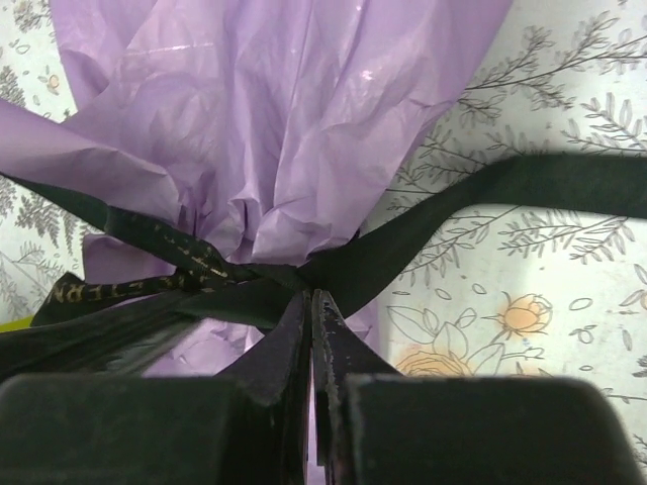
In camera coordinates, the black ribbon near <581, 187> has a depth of 0.17m.
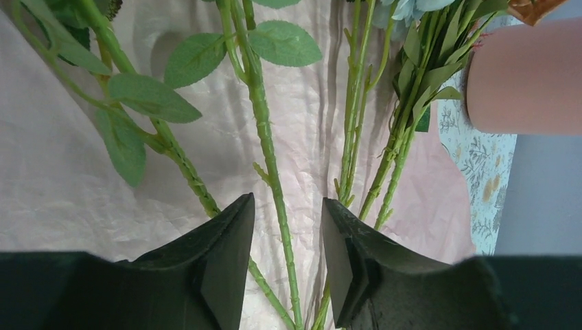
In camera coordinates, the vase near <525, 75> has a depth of 0.29m.
